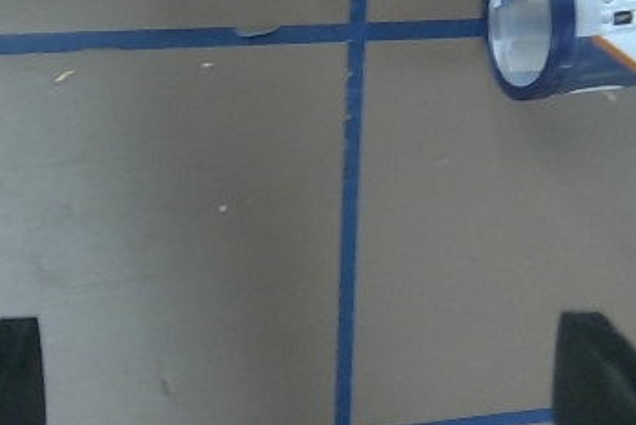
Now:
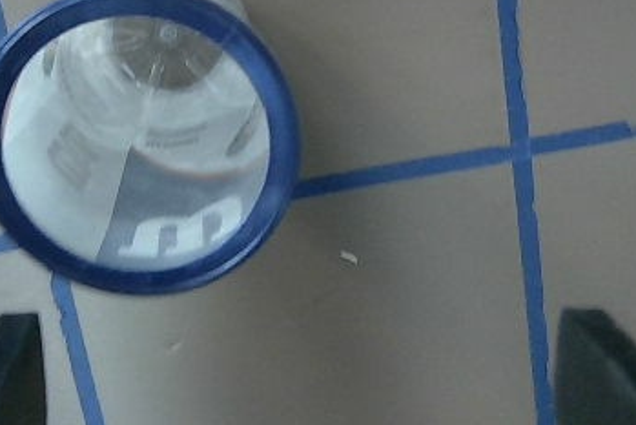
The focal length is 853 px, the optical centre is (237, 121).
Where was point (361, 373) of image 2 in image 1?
[593, 207]
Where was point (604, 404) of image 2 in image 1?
on the gripper
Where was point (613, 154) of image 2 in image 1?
out of view
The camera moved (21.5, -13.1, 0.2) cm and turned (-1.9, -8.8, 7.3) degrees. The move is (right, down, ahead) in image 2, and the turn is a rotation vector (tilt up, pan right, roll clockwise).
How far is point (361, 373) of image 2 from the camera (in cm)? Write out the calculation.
In image 1: (593, 207)
Lens distortion: small
Without the rotation = (593, 207) rotated by (1.9, 8.8, -7.3) degrees = (765, 126)
Parallax in x = 765 - 361 = 404 px
Pixels from centre = 765 - 237 = 528 px
Depth = (focal length * move right - pixels from centre * move ahead) / parallax = (853 * 21.5 - 528 * 0.2) / 404 = (18339.5 - 105.6) / 404 = 18233.9 / 404 = 45.1 cm
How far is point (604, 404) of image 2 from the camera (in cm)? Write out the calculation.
In image 1: it moves with the camera, so can't triangulate
Estimated depth ~ 12.5 cm
